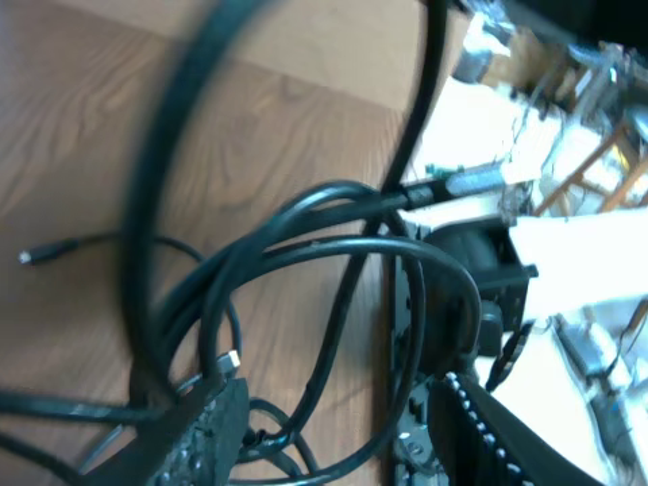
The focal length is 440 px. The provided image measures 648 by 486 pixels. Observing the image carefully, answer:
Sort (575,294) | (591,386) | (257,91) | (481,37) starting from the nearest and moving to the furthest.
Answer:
(575,294) → (257,91) → (591,386) → (481,37)

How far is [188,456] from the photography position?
0.202 feet

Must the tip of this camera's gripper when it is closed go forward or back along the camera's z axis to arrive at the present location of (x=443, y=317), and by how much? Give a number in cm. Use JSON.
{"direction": "forward", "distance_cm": 22.0}

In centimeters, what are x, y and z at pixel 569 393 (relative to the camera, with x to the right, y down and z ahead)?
(89.0, 54.6, 154.6)

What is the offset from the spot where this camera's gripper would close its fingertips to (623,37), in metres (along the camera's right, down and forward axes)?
(0.069, -0.084, 0.007)

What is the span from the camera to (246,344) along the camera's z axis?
39.2 centimetres

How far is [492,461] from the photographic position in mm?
61

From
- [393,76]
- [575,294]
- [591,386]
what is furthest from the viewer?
[591,386]

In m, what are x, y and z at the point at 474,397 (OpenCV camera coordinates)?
(0.027, 0.028, 0.079)

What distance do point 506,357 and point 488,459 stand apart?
1.191 ft

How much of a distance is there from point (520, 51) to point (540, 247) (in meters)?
3.527

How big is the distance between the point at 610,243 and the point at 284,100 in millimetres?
564

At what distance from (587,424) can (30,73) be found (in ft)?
5.879

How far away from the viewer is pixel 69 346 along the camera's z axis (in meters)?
0.350

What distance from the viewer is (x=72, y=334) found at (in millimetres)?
357

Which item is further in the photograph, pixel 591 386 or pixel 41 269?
pixel 591 386

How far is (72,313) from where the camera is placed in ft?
1.212

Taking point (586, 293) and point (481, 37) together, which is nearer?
point (586, 293)

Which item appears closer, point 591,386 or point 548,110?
point 591,386

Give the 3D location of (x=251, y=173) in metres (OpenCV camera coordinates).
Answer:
(-0.092, -0.090, 0.569)

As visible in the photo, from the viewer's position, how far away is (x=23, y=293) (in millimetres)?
371

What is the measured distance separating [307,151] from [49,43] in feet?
1.373

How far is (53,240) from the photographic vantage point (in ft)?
1.364

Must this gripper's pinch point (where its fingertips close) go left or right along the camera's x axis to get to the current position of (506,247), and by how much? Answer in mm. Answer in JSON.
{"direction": "right", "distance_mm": 129}

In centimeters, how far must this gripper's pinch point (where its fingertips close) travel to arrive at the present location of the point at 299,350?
31.4

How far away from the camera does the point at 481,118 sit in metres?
3.251

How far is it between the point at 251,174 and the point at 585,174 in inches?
80.22
